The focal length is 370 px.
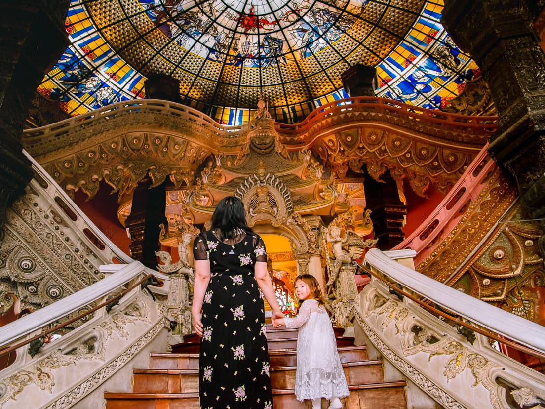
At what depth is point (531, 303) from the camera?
511 centimetres

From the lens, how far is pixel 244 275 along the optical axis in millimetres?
2449

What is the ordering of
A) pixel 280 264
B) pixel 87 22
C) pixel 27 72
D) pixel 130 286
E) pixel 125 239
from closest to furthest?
pixel 130 286
pixel 27 72
pixel 280 264
pixel 87 22
pixel 125 239

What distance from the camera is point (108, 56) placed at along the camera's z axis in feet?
39.1

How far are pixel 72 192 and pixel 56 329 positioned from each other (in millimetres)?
7159

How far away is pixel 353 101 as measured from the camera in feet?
35.6

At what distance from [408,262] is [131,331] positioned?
2902 millimetres

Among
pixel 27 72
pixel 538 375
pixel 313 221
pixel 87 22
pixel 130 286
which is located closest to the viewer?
pixel 538 375

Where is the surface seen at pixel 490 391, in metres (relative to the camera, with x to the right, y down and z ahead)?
(1.33, 1.14, 2.30)

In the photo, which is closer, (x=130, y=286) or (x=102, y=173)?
(x=130, y=286)

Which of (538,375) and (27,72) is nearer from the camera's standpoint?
(538,375)

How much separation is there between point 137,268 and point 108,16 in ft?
34.9

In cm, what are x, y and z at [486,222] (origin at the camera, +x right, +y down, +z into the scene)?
(324, 27, 573)

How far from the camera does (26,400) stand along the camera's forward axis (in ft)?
7.61

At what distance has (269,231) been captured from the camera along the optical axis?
6.62 m

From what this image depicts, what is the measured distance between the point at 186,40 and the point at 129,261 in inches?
411

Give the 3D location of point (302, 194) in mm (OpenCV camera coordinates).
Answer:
(585, -199, 7347)

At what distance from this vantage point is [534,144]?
489 centimetres

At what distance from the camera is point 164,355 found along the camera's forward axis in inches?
137

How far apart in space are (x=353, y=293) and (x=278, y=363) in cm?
185

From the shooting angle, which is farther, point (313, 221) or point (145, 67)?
point (145, 67)

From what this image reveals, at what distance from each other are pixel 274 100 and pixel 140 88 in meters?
5.11

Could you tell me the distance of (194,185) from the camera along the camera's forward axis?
35.1 ft
